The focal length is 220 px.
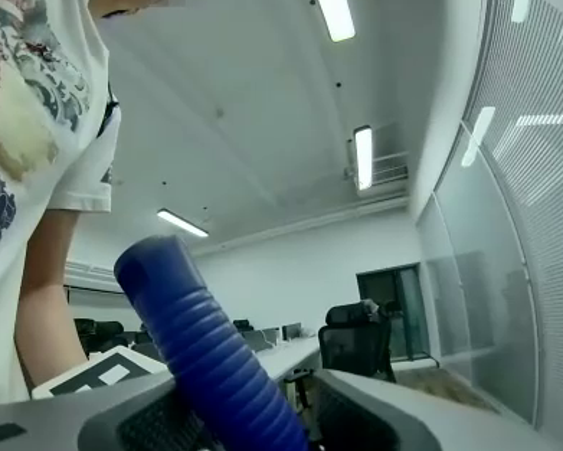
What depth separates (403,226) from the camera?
156.18 inches

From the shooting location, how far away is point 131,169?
3.025 meters

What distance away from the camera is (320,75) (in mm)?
2441

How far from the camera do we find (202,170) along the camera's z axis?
3.472m

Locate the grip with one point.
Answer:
[221, 369]

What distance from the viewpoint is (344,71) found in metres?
2.498

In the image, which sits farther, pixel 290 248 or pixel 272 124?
pixel 290 248

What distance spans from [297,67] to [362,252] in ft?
10.493

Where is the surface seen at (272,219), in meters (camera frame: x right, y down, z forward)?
(-0.184, -0.129, 4.772)

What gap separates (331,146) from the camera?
3481 millimetres

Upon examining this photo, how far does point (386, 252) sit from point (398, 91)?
2667mm

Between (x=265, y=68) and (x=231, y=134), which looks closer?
(x=265, y=68)

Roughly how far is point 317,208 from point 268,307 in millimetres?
2272

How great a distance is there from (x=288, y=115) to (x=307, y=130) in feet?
1.288

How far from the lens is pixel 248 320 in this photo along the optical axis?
13.964ft

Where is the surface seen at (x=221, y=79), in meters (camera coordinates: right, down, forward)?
(-0.638, -1.677, 2.259)

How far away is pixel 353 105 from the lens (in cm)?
297.7

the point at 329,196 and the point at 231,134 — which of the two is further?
the point at 329,196
